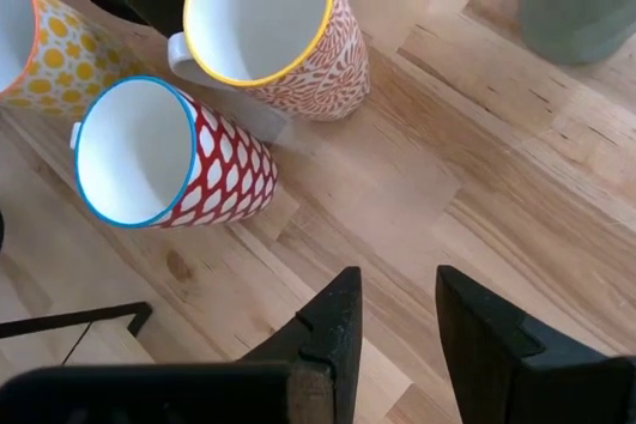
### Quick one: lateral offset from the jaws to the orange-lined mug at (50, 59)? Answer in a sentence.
To be in line with the orange-lined mug at (50, 59), the fingertips should slide 21.3 centimetres left.

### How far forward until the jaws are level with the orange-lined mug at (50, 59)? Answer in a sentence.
Ignoring sideways offset, the orange-lined mug at (50, 59) is ahead of the fingertips along the gripper's pointing direction by 17.1 centimetres.

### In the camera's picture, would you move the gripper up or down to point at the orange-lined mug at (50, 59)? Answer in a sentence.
For the fingers to point right at the orange-lined mug at (50, 59), the wrist-cam view says move up.

